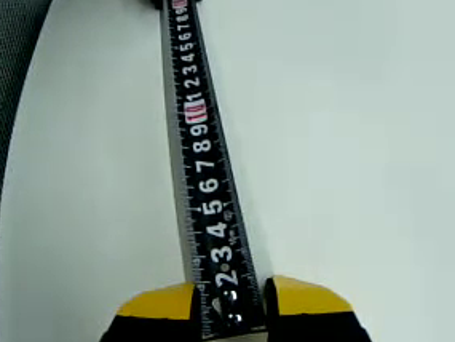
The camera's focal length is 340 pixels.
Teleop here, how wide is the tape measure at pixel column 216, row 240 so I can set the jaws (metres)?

0.025 m

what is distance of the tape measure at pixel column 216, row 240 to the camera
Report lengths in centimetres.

12.4 cm

